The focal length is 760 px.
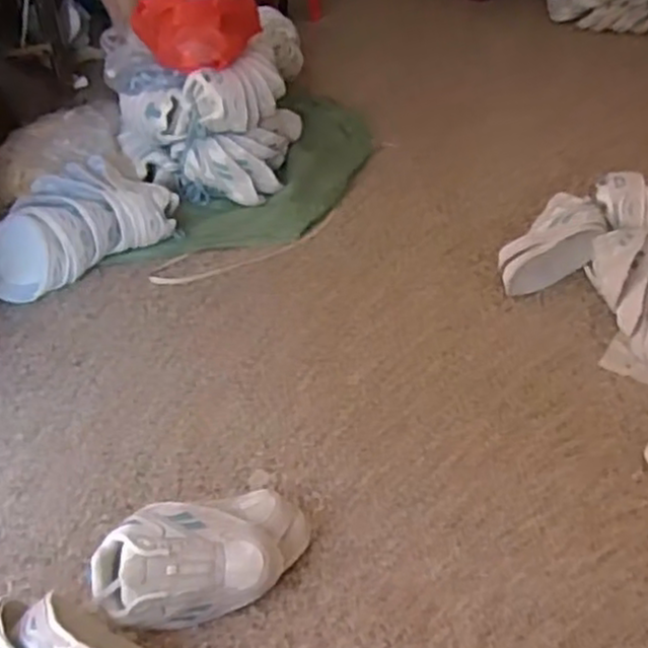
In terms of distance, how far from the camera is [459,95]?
2109 millimetres

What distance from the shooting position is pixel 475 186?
1.705m

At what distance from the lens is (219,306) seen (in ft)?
4.561

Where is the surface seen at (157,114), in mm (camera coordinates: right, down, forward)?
(-333, -421, 1517)

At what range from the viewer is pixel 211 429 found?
1184 millimetres

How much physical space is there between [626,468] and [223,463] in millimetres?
594

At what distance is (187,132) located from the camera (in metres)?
1.540

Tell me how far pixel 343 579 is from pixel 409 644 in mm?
118

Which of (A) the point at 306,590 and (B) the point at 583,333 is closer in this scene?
(A) the point at 306,590

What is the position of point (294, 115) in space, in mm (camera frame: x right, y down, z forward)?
(-70, -499, 1805)

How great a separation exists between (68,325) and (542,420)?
32.82 inches

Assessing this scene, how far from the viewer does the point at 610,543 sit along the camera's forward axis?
3.336 feet

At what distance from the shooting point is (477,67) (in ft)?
7.447

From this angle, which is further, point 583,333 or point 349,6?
point 349,6

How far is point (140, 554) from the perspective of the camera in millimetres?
890

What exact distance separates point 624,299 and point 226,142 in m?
0.841

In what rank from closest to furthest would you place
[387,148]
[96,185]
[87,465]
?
[87,465] → [96,185] → [387,148]

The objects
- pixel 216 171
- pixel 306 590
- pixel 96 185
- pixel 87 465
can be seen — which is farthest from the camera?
pixel 216 171

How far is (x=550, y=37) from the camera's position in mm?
2395

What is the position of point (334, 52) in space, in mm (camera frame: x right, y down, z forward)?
(32, -848, 2358)

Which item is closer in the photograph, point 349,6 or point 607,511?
point 607,511

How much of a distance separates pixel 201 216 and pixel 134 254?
169mm

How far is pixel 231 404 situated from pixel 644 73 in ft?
5.398
